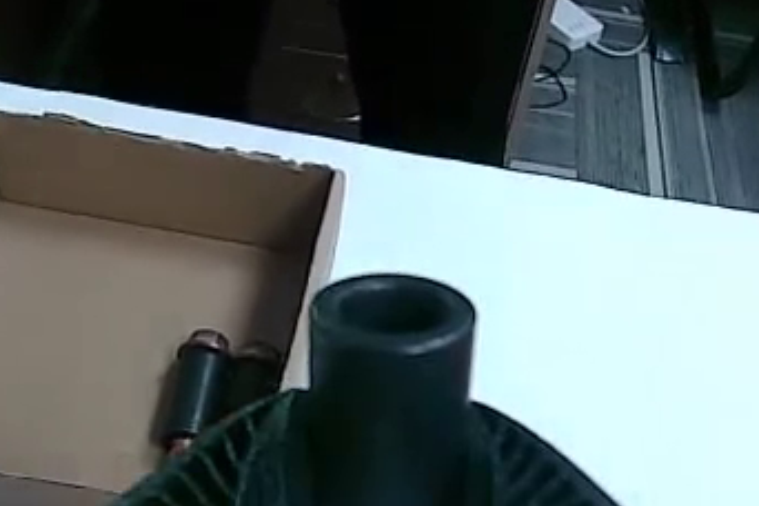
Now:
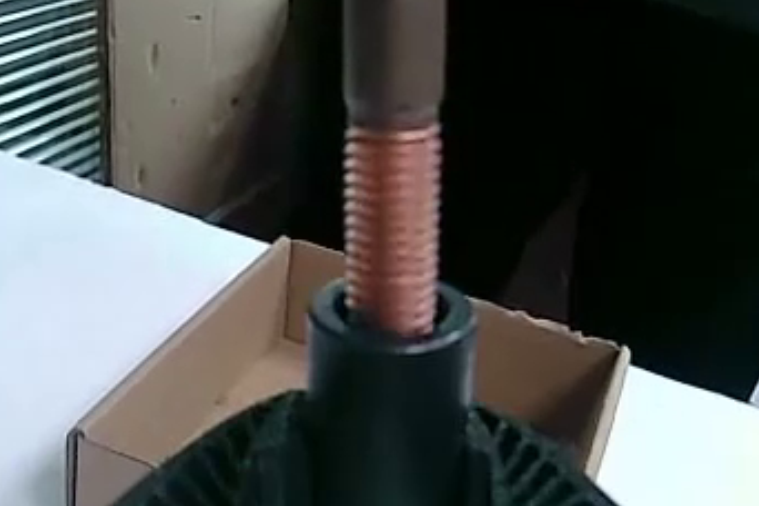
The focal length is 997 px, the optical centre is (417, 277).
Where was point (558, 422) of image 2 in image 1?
[294, 239]
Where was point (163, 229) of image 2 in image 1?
out of view
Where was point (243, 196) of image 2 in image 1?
out of view
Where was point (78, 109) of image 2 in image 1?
out of view
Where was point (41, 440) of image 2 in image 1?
out of view
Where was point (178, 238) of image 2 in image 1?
out of view
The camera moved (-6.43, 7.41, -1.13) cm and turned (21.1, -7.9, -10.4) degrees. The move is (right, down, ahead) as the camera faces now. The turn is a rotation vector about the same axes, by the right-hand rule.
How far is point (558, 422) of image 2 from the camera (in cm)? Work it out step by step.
Match in image 1: (294, 239)
Lens distortion: small
Without the rotation = (294, 239) rotated by (-21.1, 7.9, 10.4) degrees = (405, 606)
Shift in y = 606 - 422 = 184 px
Pixels from centre = 606 - 277 = 329 px
Depth = (focal length * move down - pixels from centre * move ahead) / shift = (997 * 7.41 - 329 * (-1.13)) / 184 = (7387.77 - (-371.77)) / 184 = 7759.54 / 184 = 42.2 cm
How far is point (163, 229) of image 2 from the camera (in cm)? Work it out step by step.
Match in image 1: out of view, so can't triangulate
Estimated depth: about 52.5 cm
